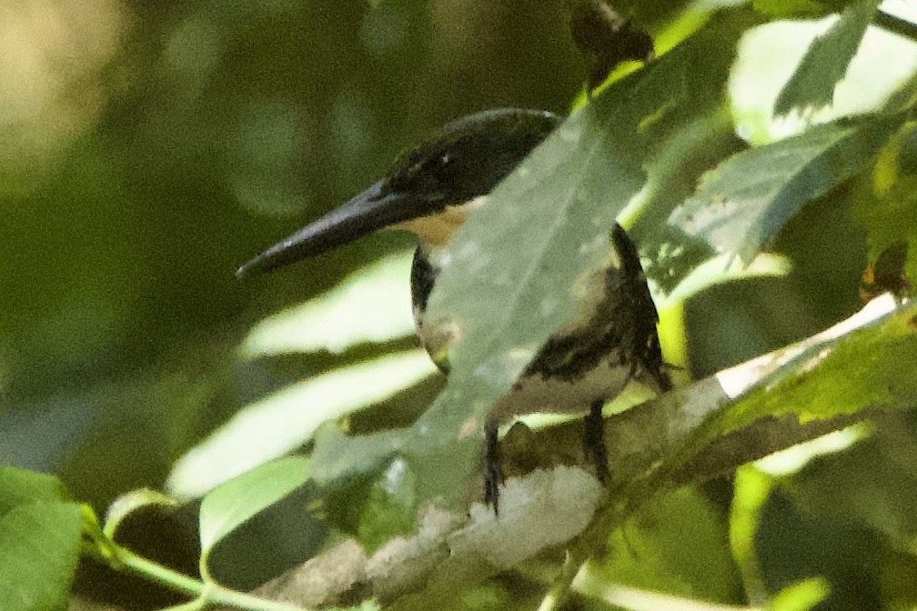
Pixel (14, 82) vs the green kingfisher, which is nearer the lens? The green kingfisher.
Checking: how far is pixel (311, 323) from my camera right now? Roughly 26.9 cm.
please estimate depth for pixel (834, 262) Roughly 24.6 cm.
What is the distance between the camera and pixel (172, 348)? Roughly 27.2 cm.
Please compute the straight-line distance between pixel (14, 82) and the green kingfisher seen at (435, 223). Roughly 11.8 cm.
